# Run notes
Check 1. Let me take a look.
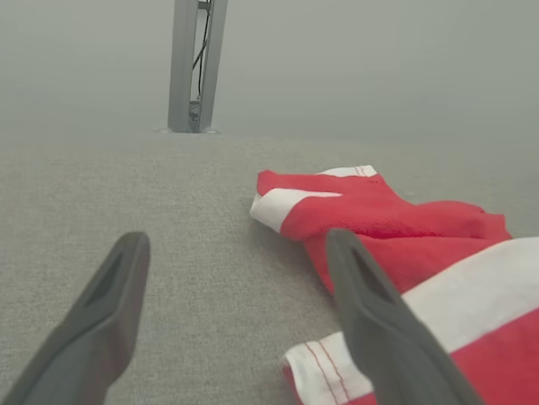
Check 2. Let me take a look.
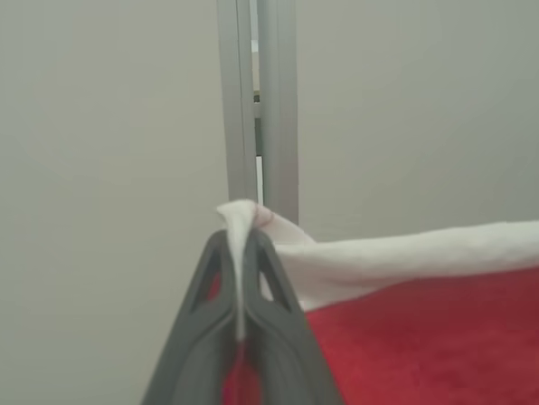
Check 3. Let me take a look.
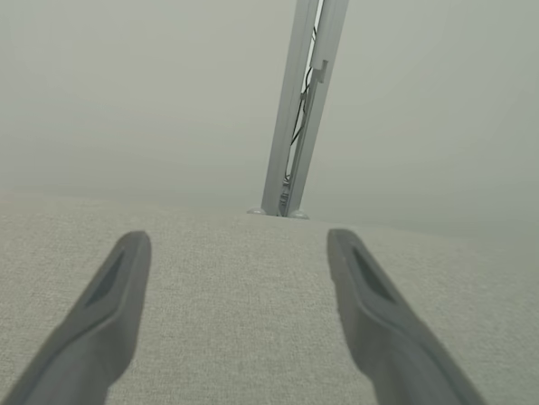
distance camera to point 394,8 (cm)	67.6
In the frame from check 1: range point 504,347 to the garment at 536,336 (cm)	1.4
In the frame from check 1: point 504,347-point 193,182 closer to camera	point 504,347
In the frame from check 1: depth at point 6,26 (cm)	54.2
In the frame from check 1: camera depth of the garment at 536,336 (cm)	17.7
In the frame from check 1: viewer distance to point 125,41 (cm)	59.6
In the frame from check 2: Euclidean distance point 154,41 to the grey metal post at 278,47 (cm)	12.4
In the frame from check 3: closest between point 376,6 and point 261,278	point 261,278
